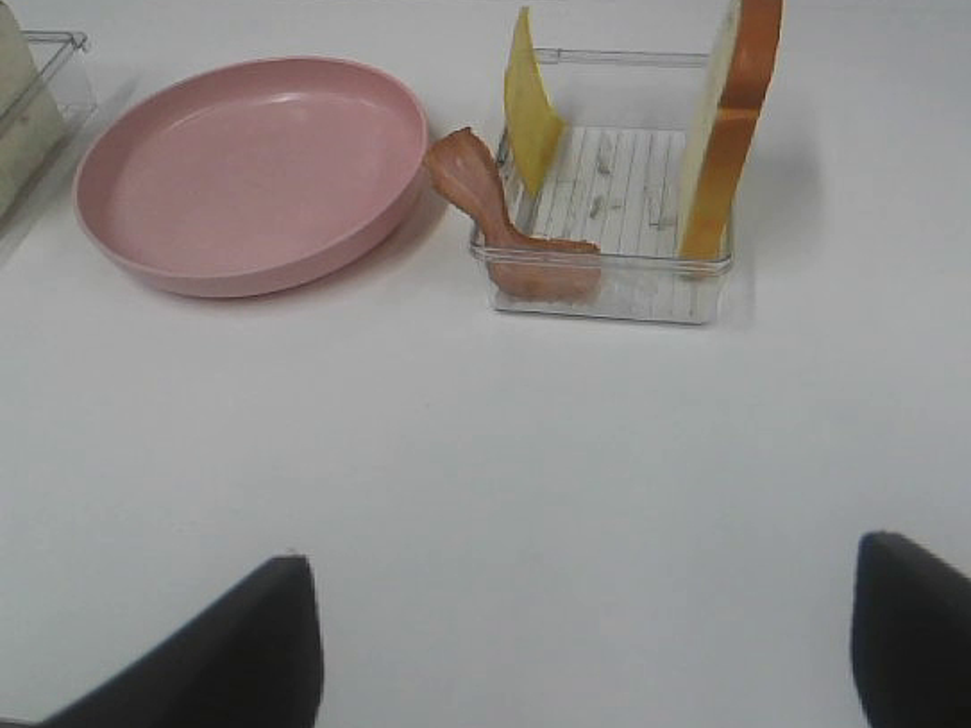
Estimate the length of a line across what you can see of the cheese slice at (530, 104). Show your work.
Physical size ≈ 8.7 cm
Opposite edges: (513, 30), (547, 176)
Size in the image = √((547 − 513)² + (176 − 30)²) = 150 px
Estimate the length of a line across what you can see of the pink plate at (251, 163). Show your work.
Physical size ≈ 19.9 cm
Opposite edges: (80, 222), (429, 135)
Size in the image = √((429 − 80)² + (222 − 135)²) = 360 px
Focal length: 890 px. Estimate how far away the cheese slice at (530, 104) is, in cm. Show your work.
Depth = focal length × physical size / size in the image = 890 × 8.7 / 150 = 51.6 cm
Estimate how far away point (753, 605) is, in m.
0.37
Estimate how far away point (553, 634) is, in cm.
36.4
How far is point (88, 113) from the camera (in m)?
0.61
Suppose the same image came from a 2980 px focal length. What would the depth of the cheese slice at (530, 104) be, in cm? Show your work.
Depth = focal length × physical size / size in the image = 2980 × 8.7 / 150 = 172.8 cm
